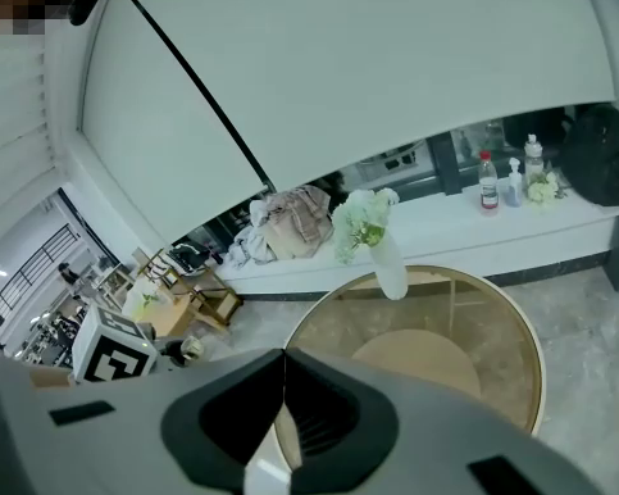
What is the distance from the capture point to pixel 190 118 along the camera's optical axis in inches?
33.64

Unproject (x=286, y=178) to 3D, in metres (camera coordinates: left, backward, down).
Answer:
(0.115, -0.965, -0.357)

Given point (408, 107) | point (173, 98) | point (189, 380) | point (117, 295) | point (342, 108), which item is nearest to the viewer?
point (189, 380)

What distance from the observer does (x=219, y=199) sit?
1.194 m

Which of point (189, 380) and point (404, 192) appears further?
point (404, 192)

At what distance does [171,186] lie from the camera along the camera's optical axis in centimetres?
125.2

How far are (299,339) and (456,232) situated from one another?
2.262 ft

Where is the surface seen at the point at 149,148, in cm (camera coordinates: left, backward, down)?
(116.6, -105.5, -76.1)

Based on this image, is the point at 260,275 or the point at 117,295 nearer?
the point at 260,275

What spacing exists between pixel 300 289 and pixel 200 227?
3.900ft

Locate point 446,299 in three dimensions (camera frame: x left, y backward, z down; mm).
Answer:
(-411, -512, 150)

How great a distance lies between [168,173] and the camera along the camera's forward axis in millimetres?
1176

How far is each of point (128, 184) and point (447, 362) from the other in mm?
2639

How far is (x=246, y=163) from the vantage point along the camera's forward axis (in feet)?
3.166

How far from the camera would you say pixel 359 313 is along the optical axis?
25.51 inches

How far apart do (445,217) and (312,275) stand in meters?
0.709

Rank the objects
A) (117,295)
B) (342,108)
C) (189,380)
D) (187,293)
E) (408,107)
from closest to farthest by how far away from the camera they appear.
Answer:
(189,380) → (408,107) → (342,108) → (187,293) → (117,295)

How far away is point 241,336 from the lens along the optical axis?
131.9cm

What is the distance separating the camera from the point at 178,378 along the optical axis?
53 mm

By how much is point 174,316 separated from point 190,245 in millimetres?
533

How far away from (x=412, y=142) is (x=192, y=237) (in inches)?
80.55

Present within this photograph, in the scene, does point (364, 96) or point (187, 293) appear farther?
point (187, 293)

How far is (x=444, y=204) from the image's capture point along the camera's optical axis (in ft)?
2.533
